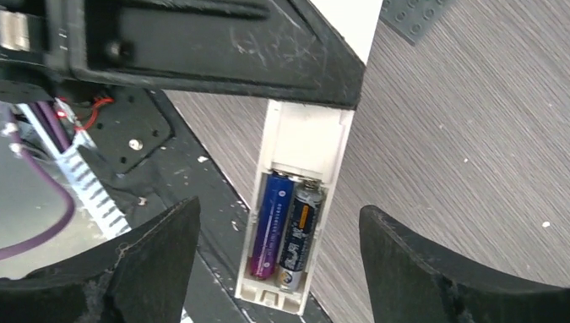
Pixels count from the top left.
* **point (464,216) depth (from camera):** 30 centimetres.
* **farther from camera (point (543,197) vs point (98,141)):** Point (98,141).
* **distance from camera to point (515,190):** 30 centimetres.
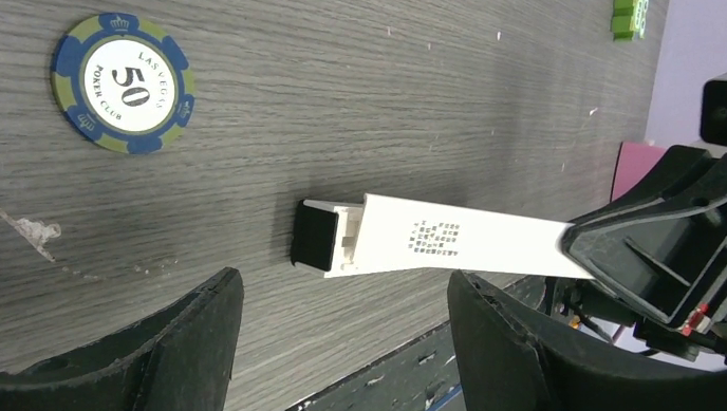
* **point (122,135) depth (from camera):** 13 centimetres.
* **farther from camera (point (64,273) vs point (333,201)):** Point (333,201).
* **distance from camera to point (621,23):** 47 centimetres.
